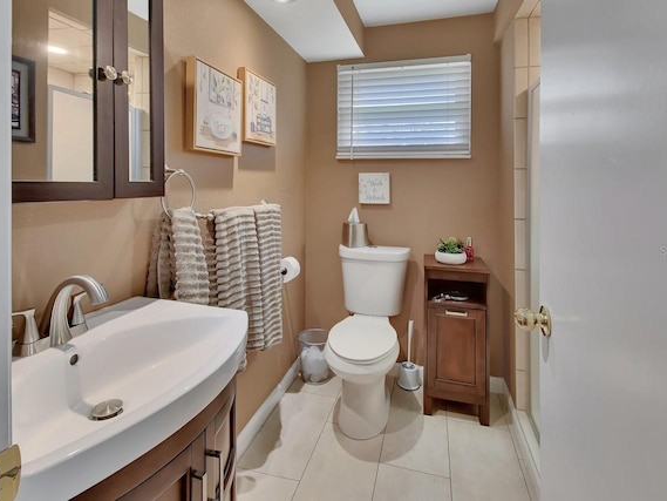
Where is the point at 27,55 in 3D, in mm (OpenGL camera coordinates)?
(-651, 414, -795)

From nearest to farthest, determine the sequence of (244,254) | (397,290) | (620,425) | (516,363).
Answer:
(620,425)
(244,254)
(516,363)
(397,290)

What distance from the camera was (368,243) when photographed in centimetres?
248

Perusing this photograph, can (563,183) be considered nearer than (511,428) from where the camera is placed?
Yes

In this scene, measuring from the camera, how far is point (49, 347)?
0.83 m

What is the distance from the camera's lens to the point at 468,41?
231 cm

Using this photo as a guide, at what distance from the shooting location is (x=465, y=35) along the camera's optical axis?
2.31 meters

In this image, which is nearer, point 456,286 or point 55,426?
point 55,426

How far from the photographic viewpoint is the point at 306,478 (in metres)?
1.64

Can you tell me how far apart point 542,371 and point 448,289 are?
4.54 ft

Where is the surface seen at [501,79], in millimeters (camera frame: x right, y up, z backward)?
(1024, 1044, -2226)

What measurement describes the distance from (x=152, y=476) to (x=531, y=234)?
73.2 inches

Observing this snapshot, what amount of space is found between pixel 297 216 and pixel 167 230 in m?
1.33

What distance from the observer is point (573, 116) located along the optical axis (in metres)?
0.70

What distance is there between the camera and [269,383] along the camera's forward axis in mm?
2109

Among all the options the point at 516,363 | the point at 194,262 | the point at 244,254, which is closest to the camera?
the point at 194,262

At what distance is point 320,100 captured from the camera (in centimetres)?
260

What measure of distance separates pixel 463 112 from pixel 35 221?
2.26 m

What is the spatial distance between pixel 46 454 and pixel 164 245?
822 millimetres

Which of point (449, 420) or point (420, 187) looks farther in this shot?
point (420, 187)

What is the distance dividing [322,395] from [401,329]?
69cm

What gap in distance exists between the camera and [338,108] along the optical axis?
258 centimetres

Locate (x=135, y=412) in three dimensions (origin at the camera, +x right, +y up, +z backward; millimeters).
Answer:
(-325, -266, -611)
